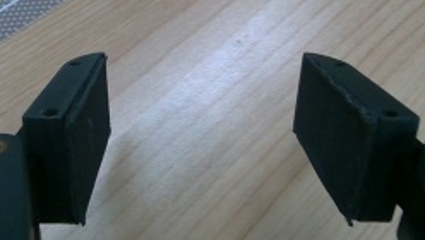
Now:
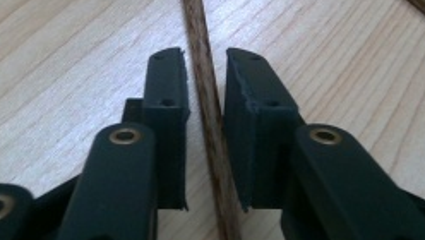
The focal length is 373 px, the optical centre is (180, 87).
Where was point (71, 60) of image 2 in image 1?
[302, 19]
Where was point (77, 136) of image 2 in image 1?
hidden
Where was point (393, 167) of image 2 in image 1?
out of view
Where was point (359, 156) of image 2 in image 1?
on the gripper
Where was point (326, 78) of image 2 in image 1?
out of view
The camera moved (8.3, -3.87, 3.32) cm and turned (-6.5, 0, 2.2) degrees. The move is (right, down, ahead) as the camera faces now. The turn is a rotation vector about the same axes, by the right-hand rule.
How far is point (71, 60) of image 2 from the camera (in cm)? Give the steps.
In image 1: (302, 19)
Lens distortion: small
With the camera's turn undone = (302, 19) rotated by (6.5, 0, -2.2) degrees = (302, -31)
Shift in x = 302 - 71 = 231 px
Pixels from centre = 302 - 180 = 122 px
Depth = (focal length * move right - pixels from centre * move ahead) / shift = (373 * 8.3 - 122 * 3.32) / 231 = (3095.9 - 405.04) / 231 = 2690.86 / 231 = 11.6 cm
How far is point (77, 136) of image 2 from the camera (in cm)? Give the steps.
In image 1: hidden, so can't triangulate
Depth ~ 10.9 cm
